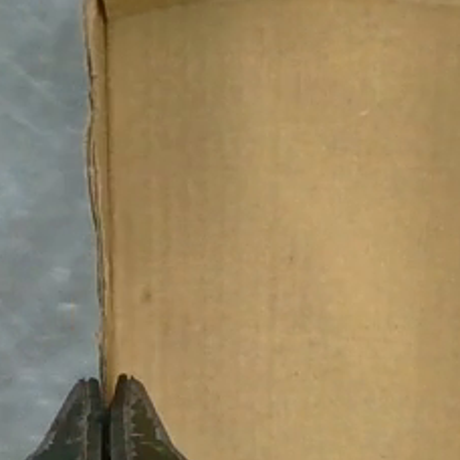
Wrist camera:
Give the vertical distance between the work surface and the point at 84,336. 0.0 inches
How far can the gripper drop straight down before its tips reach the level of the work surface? 2.2 inches
